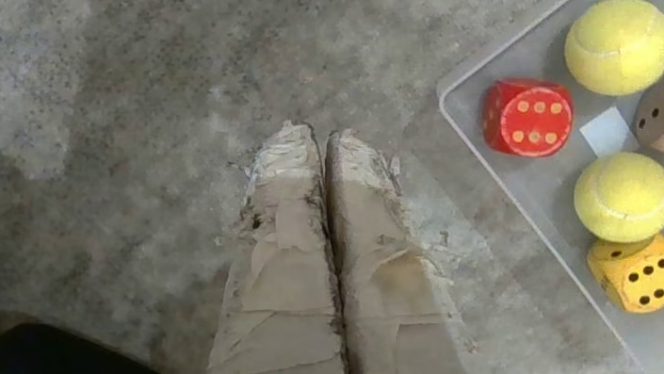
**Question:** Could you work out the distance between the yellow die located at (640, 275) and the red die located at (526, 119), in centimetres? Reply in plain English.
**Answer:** Taking depth into account, the yellow die located at (640, 275) and the red die located at (526, 119) are 14.3 centimetres apart.

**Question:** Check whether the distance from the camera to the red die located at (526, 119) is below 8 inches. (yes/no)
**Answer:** No.

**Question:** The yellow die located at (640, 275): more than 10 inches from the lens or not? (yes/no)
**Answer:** Yes.

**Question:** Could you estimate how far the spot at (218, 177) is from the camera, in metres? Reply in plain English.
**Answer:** From the lens, the spot at (218, 177) is about 0.472 metres away.

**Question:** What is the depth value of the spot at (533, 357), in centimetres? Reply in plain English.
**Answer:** The spot at (533, 357) sits 52.5 centimetres from the camera.

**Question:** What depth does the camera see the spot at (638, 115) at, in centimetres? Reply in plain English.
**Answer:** The depth of the spot at (638, 115) is 46.4 centimetres.

